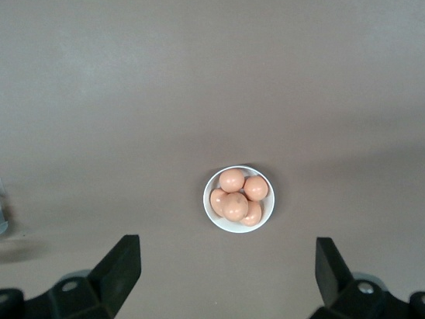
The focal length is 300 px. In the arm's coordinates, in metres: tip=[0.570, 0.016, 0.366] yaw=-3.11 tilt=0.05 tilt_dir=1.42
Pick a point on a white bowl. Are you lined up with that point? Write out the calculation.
White bowl: at (210, 210)
Going straight down, the gripper lands at: (243, 134)
Error right in the picture ≈ -0.058 m
Error up in the picture ≈ -0.126 m
Picture right, in the arm's axes = (cos(yaw), sin(yaw)) = (cos(-3.11), sin(-3.11)) = (-1.000, -0.032)
Picture up, in the arm's axes = (-sin(yaw), cos(yaw)) = (0.032, -1.000)
Move = error right * picture right + error up * picture up = -0.058 * (-1.000, -0.032) + (-0.126) * (0.032, -1.000) = (0.054, 0.128) m
Target = tip + move = (0.570, 0.016) + (0.054, 0.128) = (0.624, 0.144) m
Distance to move = sqrt(0.054^2 + 0.128^2) = 0.139 m
Lined up (within 0.02 m)? 0.139 >= 0.02, so no
